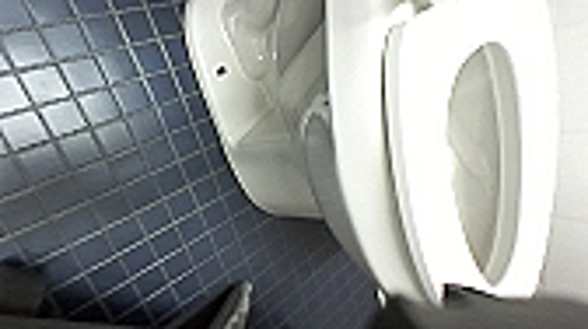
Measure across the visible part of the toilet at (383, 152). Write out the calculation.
True size: about 53.2 cm
Edges: (225, 152), (554, 152)
Size in the image = 554 - 225 = 329 px
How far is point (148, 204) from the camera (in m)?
0.555
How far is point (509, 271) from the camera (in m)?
0.404
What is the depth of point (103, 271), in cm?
51.8
